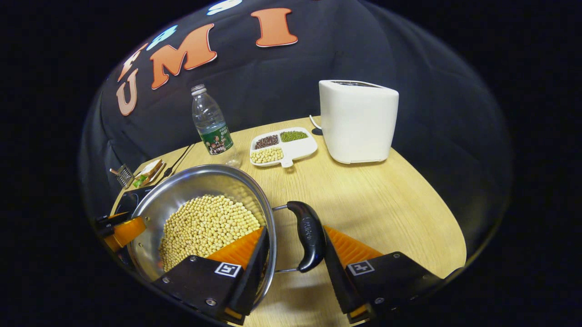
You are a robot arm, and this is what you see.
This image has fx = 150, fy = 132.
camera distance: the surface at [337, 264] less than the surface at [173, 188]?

yep

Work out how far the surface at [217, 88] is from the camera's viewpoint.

41.9 centimeters

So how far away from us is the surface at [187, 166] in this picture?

35.6 centimeters

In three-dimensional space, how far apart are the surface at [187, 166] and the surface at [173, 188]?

19.4 centimeters

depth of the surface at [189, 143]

54.0 centimeters

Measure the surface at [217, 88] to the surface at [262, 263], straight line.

59.1 centimeters

